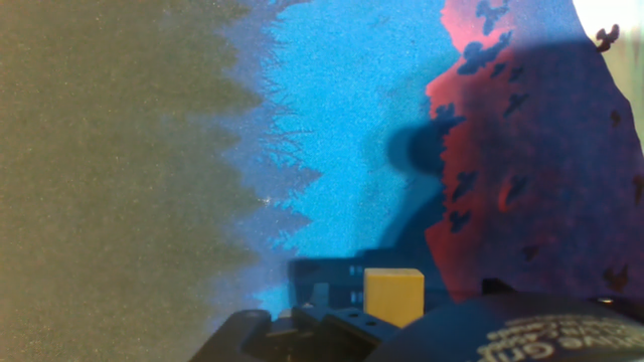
| the point at <284, 41> observed depth | 9.4 inches |
| sensor-to-point at <65, 258> distance | 9.3 inches |
| depth of the point at <378, 226> | 9.5 inches |
| distance from the point at <284, 41> to the point at <378, 226> | 4.3 inches |
| measured depth of the point at <552, 49> | 9.5 inches |
